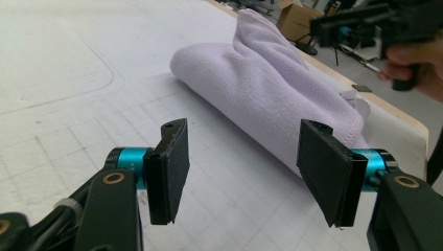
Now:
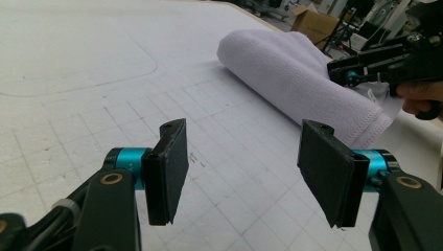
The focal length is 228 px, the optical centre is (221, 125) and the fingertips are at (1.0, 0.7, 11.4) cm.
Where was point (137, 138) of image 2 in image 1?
[74, 177]
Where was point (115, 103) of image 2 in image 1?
[51, 129]
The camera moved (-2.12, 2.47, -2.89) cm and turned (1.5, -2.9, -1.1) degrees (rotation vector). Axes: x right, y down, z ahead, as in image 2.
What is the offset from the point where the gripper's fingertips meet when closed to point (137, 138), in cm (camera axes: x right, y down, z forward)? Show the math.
Same point in image 1: (74, 177)
Lens distortion: small
Corrected for the turn = (74, 177) rotated by (-1.5, 2.9, 1.1) degrees = (88, 179)
Shift in x = 88 - 137 = -49 px
Pixels from centre = 88 - 221 = -133 px
Depth = (focal length * move right - pixels from centre * move ahead) / shift = (228 * (-2.12) - (-133) * (-2.89)) / (-49) = (-483.36 - 384.37) / (-49) = -867.73 / (-49) = 17.7 cm
Right of the camera = (x - centre x) * depth / focal length = (137 - 221) * 17.7 / 228 = -6.5 cm
Down from the camera = (y - centre y) * depth / focal length = (138 - 125) * 17.7 / 228 = 1.0 cm
From the fingertips = (right, down, depth) - fingertips = (-6.5, 1.0, 17.7) - (1.0, 0.7, 11.4) = (-7.5, 0.3, 6.3) cm
Between the fingers? no
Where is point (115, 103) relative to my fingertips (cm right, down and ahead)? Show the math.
Same point in image 1: (51, 129)
Lens distortion: small
Corrected for the turn = (51, 129) rotated by (-1.5, 2.9, 1.1) degrees = (68, 132)
Shift in x = 68 - 115 = -47 px
Pixels from centre = 68 - 221 = -153 px
Depth = (focal length * move right - pixels from centre * move ahead) / shift = (228 * (-2.12) - (-153) * (-2.89)) / (-47) = (-483.36 - 442.17) / (-47) = -925.53 / (-47) = 19.7 cm
Right of the camera = (x - centre x) * depth / focal length = (115 - 221) * 19.7 / 228 = -9.2 cm
Down from the camera = (y - centre y) * depth / focal length = (103 - 125) * 19.7 / 228 = -1.9 cm
From the fingertips = (right, down, depth) - fingertips = (-9.2, -1.9, 19.7) - (1.0, 0.7, 11.4) = (-10.2, -2.6, 8.3) cm
Between the fingers? no
